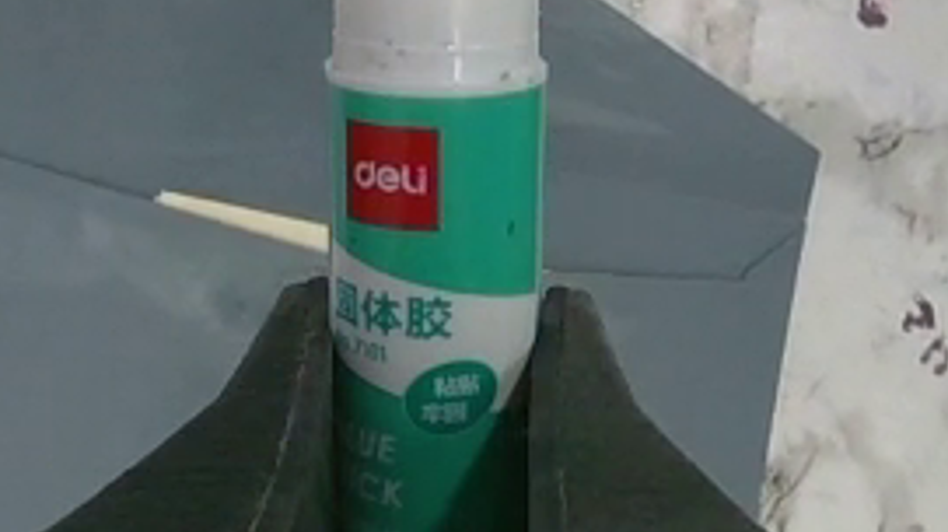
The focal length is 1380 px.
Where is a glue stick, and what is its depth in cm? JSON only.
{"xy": [435, 61], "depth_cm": 11.3}
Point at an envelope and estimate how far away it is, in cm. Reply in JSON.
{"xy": [15, 327], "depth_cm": 29.2}
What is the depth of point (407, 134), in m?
0.115
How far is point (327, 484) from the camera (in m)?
0.093
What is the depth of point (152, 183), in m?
0.301
